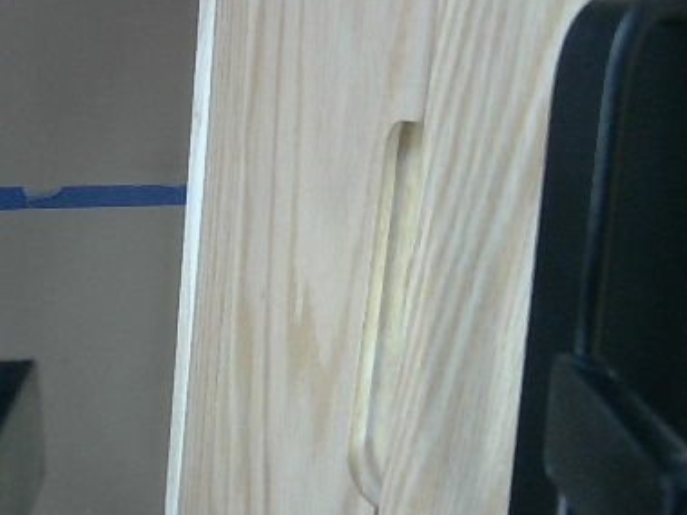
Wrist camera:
<question>Tell me how to nudge the arm so it's aiming right at the handle @ (628,292). Say it as you would aloud.</question>
<answer>Right six centimetres, up two centimetres</answer>
<question>Teleop check — nudging the hand 2 centimetres forward, would it still be short of the handle @ (628,292)?</question>
<answer>No</answer>
